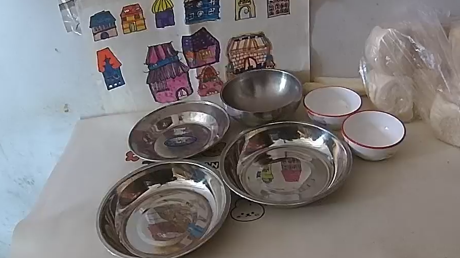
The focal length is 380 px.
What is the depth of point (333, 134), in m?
0.498
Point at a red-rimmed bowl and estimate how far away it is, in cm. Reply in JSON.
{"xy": [374, 135], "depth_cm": 50.4}
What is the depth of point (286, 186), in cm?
47.3
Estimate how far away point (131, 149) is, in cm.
55.0
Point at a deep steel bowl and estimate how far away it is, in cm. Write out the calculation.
Location: (255, 96)
Opposite edges: (225, 105), (301, 86)
Span in the image = √((301 − 225)² + (105 − 86)²) = 78 px
Actual span ≈ 12.2 cm
Distance from the camera = focal length × actual span / span in the image = 380 × 12.2 / 78 = 59.4 cm
